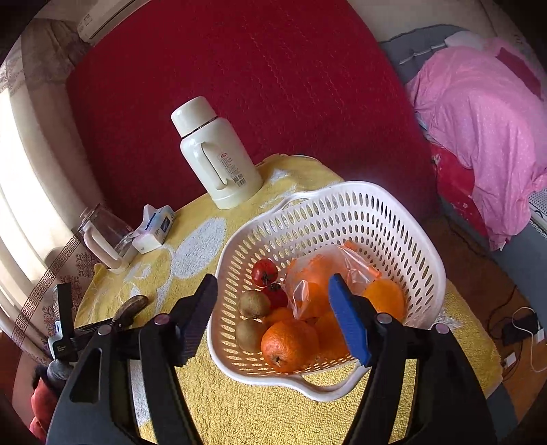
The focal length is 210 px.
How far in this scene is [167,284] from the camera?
0.335m

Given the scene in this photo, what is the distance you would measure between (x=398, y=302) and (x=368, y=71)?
3.458 feet

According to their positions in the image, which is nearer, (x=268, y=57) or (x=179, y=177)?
(x=268, y=57)

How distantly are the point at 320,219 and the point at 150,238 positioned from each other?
16.67 inches

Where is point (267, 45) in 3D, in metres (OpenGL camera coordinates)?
(-0.016, 0.827, -0.713)

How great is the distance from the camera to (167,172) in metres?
0.949

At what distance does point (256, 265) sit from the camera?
20.8 centimetres

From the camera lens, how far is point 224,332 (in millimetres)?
141

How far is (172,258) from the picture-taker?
1.277ft

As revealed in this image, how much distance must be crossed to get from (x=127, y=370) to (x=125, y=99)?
1.254m

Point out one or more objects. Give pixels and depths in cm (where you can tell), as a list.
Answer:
- banana [132, 305]: 30.3 cm
- pink-covered bed [479, 120]
- white basket [342, 188]: 19.7 cm

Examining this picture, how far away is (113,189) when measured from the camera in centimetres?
97.3

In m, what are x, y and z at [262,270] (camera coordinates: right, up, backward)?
(-0.008, -0.045, -0.204)

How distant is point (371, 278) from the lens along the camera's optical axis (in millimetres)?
147

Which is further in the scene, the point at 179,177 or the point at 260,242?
the point at 179,177

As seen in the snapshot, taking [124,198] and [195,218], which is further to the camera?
[124,198]

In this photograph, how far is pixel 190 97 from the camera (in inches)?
31.79

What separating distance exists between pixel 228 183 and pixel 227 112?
0.607m
